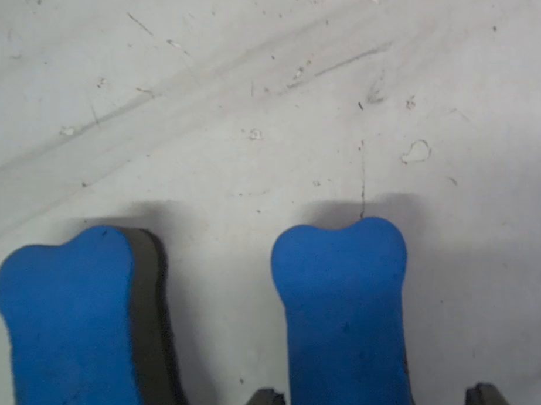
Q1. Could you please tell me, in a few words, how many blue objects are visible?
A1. Two blue objects.

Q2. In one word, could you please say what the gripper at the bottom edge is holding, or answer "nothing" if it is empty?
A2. Nothing

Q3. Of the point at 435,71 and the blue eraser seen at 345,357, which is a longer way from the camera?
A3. the point at 435,71

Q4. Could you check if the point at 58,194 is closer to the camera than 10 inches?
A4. Yep

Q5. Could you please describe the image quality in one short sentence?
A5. The image is somewhat soft and grainy, with muted lighting.

